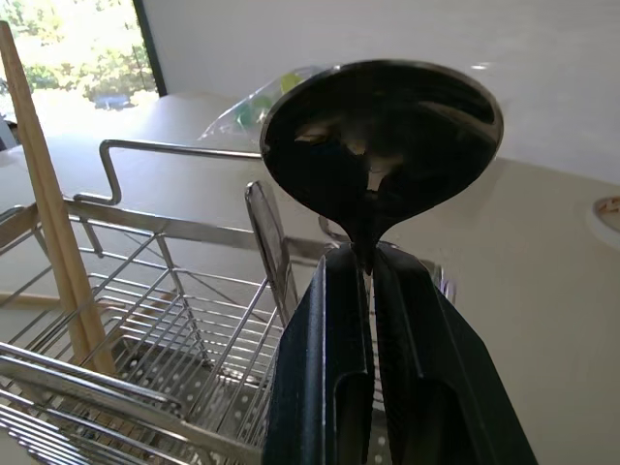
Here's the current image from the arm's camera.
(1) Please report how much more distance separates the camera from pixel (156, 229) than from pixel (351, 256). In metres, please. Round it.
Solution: ~0.12 m.
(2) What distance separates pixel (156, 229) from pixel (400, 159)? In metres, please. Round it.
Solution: ~0.16 m.
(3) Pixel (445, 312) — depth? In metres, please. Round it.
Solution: ~0.07 m.
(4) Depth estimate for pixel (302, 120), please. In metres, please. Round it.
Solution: ~0.09 m.
